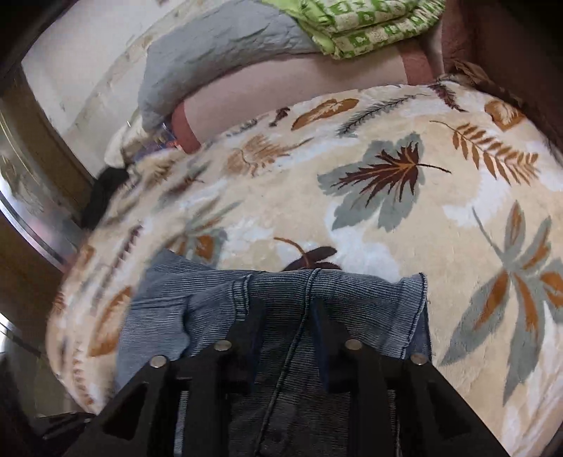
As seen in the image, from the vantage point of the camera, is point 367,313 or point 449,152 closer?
point 367,313

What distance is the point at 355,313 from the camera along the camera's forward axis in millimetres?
122

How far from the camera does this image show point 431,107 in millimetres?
254

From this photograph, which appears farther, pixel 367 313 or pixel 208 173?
pixel 208 173

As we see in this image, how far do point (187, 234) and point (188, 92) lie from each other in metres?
0.517

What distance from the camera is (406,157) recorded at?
20.8cm

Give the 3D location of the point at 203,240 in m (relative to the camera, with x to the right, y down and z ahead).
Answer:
(-0.104, -0.009, 0.261)

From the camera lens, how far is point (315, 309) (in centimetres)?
11.3

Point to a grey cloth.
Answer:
(210, 60)

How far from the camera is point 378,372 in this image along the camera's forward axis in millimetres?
61

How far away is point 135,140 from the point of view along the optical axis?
564 mm

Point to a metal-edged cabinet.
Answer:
(31,211)

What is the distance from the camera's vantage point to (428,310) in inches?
4.60

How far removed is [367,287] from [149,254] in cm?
32.3

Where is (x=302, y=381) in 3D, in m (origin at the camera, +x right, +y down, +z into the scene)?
(0.011, 0.087, 0.121)

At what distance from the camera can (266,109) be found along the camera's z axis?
19.43 inches

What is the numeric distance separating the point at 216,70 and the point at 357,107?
1.317 ft

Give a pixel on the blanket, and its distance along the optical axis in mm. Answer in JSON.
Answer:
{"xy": [404, 211], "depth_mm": 170}

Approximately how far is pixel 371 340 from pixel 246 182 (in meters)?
0.262

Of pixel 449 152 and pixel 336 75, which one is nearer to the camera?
pixel 449 152
